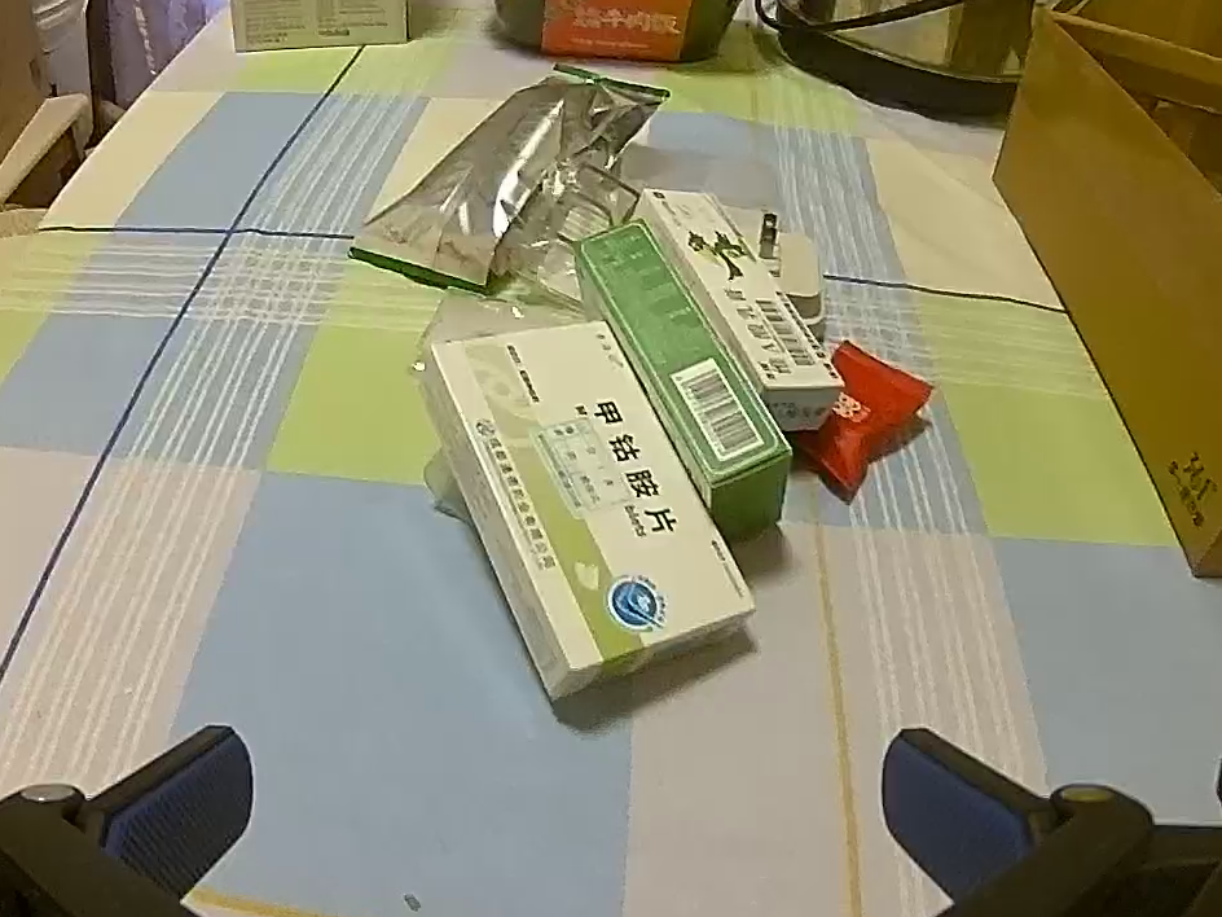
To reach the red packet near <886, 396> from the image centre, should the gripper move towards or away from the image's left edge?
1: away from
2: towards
1
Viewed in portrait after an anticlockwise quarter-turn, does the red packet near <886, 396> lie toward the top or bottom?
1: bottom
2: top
2
